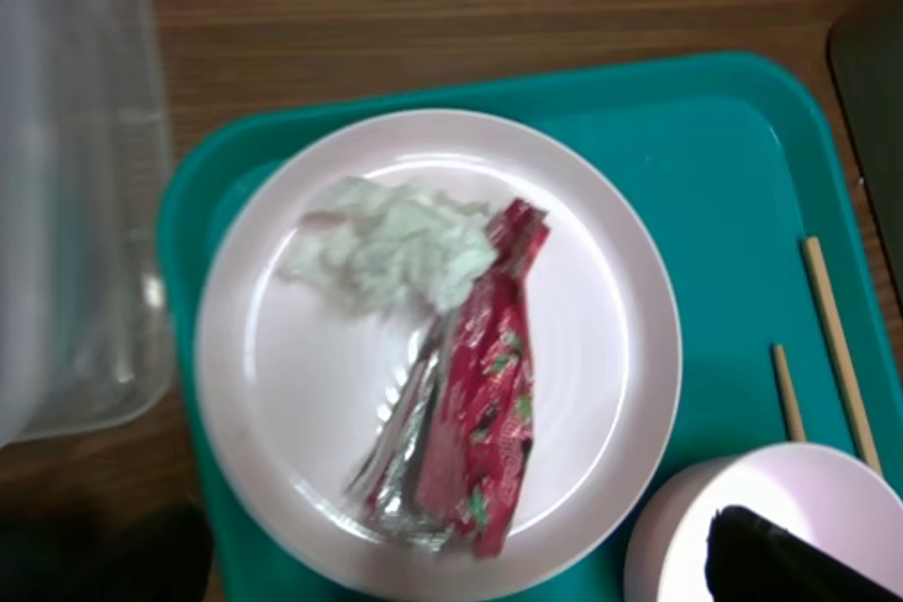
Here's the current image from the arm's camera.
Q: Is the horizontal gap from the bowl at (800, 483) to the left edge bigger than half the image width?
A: yes
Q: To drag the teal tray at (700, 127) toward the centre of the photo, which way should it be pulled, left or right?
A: left
